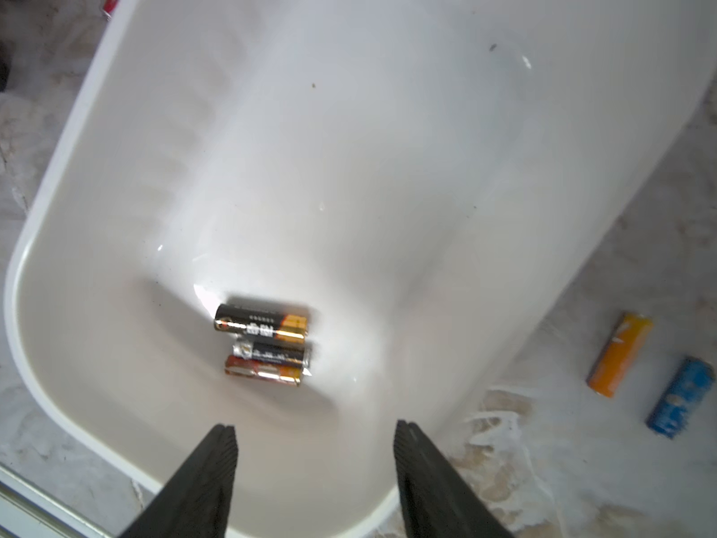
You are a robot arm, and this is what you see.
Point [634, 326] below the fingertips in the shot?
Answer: No.
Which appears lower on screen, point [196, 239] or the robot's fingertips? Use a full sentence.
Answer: In the image, the robot's fingertips appear lower than point [196, 239].
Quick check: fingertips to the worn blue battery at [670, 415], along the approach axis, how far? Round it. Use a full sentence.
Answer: Looking down the gripper's axis, the fingertips are behind the worn blue battery at [670, 415] by 5 cm.
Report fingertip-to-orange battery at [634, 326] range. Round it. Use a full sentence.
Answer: The gap from the gripper tips to the orange battery at [634, 326] is around 17 cm.
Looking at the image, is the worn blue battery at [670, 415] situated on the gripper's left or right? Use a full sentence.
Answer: Relative to my fingers, the worn blue battery at [670, 415] is on my right.
